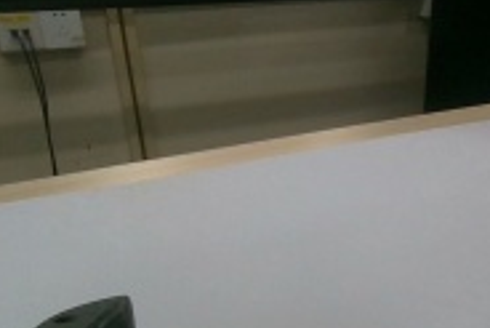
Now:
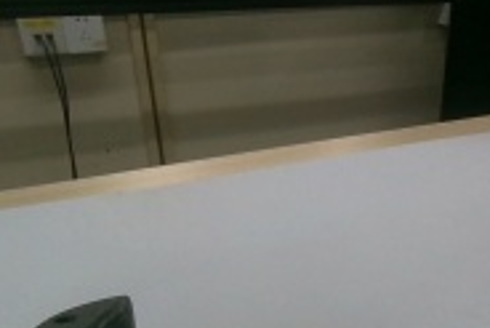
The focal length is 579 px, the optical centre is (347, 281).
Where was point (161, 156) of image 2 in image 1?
[142, 151]
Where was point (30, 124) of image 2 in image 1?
[8, 121]
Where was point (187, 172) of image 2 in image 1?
[167, 167]
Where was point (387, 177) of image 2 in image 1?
[367, 169]
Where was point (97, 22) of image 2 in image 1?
[74, 17]
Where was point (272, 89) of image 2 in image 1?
[255, 83]
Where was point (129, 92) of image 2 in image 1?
[109, 87]
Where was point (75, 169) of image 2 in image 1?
[56, 166]
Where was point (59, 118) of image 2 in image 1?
[38, 115]
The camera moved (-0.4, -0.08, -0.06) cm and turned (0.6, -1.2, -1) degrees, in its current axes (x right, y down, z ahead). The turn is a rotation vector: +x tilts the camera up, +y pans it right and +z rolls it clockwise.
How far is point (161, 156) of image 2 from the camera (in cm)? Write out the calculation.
Match in image 1: (142, 151)
Lens distortion: small
With the camera's turn undone = (142, 151) rotated by (-0.6, 1.2, 1) degrees = (158, 155)
Shift in x = 158 - 161 = -3 px, too small to triangulate
Depth ≈ 148.3 cm
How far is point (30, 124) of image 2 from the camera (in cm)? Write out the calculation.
Match in image 1: (8, 121)
Lens distortion: small
With the camera's turn undone = (8, 121) rotated by (-0.6, 1.2, 1) degrees = (28, 124)
Shift in x = 28 - 30 = -2 px, too small to triangulate
Depth ≈ 126.8 cm
